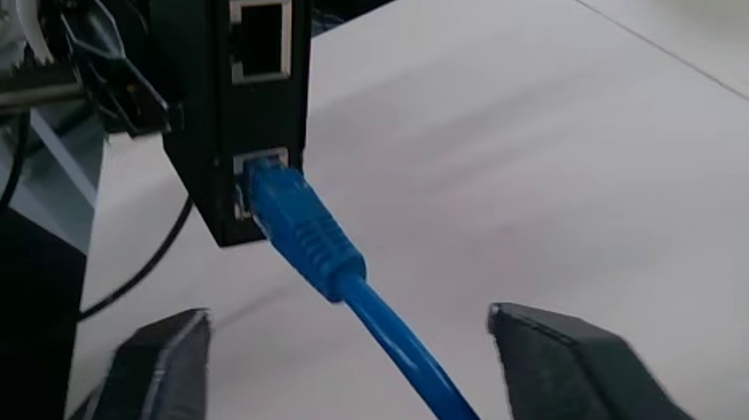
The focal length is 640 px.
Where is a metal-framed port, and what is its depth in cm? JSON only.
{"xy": [261, 20], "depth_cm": 11.9}
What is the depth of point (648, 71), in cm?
37.0
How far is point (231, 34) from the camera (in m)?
0.120
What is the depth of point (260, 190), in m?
0.132
